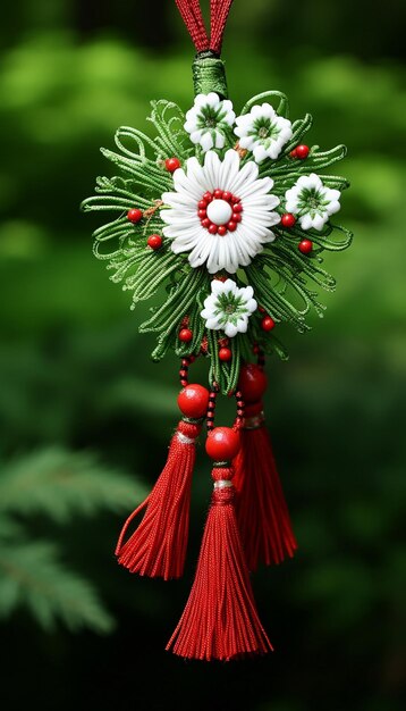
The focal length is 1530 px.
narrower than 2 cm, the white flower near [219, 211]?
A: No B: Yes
A
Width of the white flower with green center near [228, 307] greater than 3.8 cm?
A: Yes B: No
B
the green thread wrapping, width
1.2 cm.
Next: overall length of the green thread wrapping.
1.8 cm.
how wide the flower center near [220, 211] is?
1.6 cm.
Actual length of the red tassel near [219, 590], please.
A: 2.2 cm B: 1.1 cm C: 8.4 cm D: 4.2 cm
C
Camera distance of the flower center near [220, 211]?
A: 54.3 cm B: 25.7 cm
A
